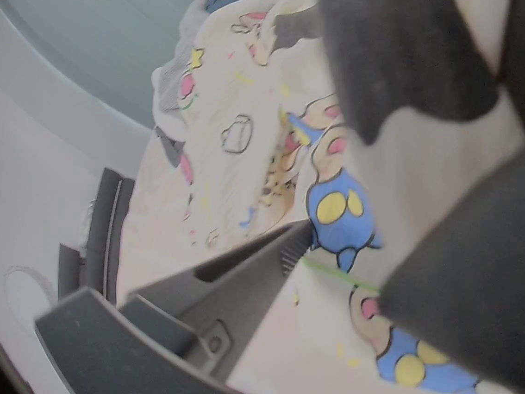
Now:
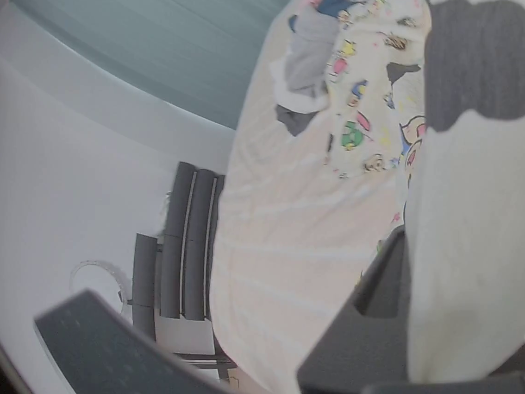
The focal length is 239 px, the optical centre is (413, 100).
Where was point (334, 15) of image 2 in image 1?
[215, 12]
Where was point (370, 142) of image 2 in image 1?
[223, 205]
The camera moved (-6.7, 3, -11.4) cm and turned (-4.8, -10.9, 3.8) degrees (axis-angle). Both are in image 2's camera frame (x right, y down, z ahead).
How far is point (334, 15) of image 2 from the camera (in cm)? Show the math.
In image 1: (215, 12)
Lens distortion: too large to triangulate
Depth by eye ≈ 36.9 cm
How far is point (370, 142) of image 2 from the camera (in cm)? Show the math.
In image 1: (223, 205)
Lens distortion: too large to triangulate
Depth by eye ≈ 31.1 cm
